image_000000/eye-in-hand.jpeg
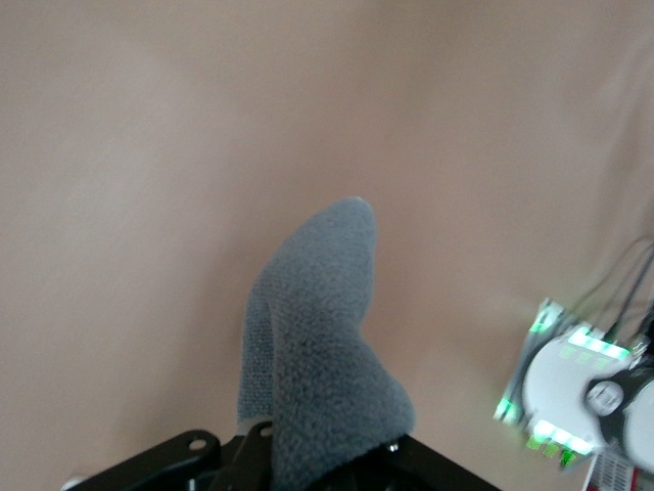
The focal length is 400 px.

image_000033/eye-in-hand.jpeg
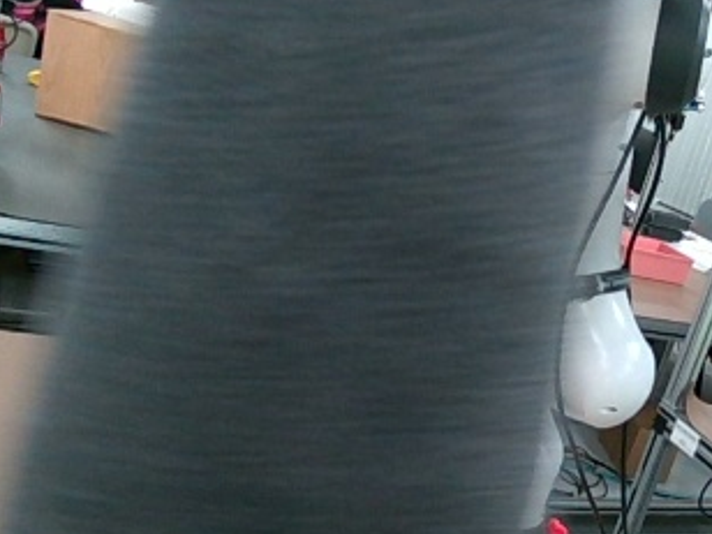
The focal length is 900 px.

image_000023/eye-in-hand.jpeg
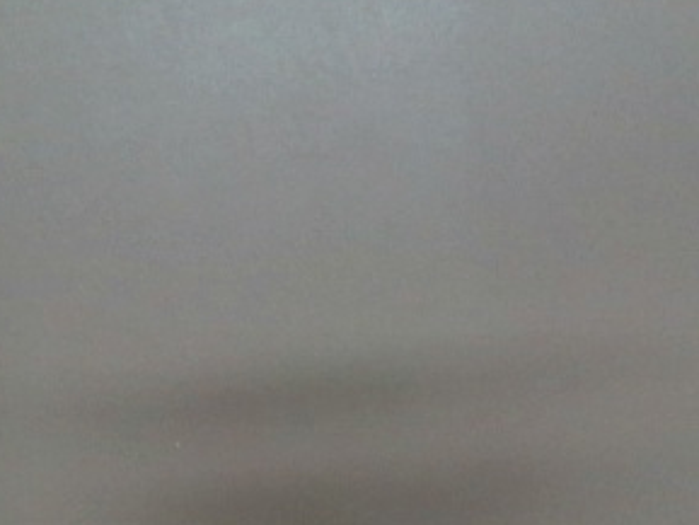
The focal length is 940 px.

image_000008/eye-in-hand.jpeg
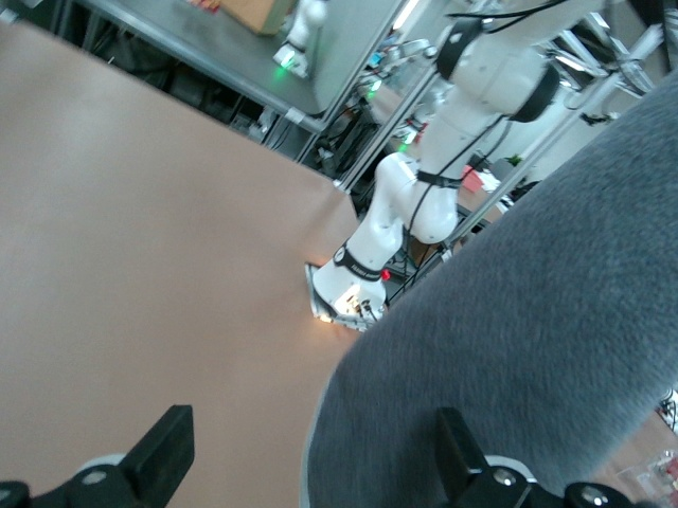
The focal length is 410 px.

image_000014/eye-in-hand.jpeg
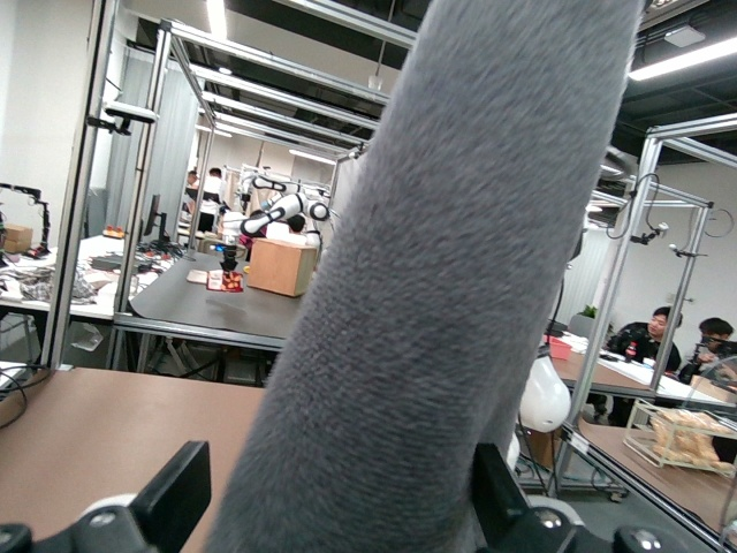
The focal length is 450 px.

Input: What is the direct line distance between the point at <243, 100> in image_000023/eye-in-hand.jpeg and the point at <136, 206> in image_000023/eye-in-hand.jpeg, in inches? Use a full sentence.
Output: Measured point to point, the point at <243, 100> in image_000023/eye-in-hand.jpeg and the point at <136, 206> in image_000023/eye-in-hand.jpeg are 3.7 in apart.
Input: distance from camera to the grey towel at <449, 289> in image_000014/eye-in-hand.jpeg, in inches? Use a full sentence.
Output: The photo places the grey towel at <449, 289> in image_000014/eye-in-hand.jpeg at a depth of 4.5 in.
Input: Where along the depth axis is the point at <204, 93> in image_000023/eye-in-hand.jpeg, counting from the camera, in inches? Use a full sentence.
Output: The point at <204, 93> in image_000023/eye-in-hand.jpeg appears at a camera distance of 22.9 in.
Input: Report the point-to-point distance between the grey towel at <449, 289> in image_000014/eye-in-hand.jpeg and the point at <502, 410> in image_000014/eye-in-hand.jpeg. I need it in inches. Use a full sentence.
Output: Going straight from the grey towel at <449, 289> in image_000014/eye-in-hand.jpeg to the point at <502, 410> in image_000014/eye-in-hand.jpeg covers 1.9 in.
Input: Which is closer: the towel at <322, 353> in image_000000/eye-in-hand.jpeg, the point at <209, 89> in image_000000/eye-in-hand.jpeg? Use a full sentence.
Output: Depth-wise, of the towel at <322, 353> in image_000000/eye-in-hand.jpeg and the point at <209, 89> in image_000000/eye-in-hand.jpeg, the nearer is the towel at <322, 353> in image_000000/eye-in-hand.jpeg.
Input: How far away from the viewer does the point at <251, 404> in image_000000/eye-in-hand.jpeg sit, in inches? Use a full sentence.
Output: Measured from the camera, the point at <251, 404> in image_000000/eye-in-hand.jpeg is 5.7 in away.
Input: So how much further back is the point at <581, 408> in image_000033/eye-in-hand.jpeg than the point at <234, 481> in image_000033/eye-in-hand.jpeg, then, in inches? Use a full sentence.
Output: The difference in camera distance, the point at <581, 408> in image_000033/eye-in-hand.jpeg minus the point at <234, 481> in image_000033/eye-in-hand.jpeg, is 27.1 in.
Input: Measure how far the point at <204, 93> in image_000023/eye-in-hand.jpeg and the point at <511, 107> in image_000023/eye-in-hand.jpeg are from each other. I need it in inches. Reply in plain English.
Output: Straight-line distance, the point at <204, 93> in image_000023/eye-in-hand.jpeg to the point at <511, 107> in image_000023/eye-in-hand.jpeg: 7.4 in.
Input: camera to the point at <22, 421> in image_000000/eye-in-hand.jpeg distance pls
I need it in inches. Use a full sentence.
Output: The point at <22, 421> in image_000000/eye-in-hand.jpeg lies at roughly 14.4 in from the camera.
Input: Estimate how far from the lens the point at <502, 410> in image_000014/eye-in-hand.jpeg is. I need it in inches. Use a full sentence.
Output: The range from the camera to the point at <502, 410> in image_000014/eye-in-hand.jpeg is 5.3 in.
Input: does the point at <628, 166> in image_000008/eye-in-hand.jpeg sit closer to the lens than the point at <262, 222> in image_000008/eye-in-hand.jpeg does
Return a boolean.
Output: True
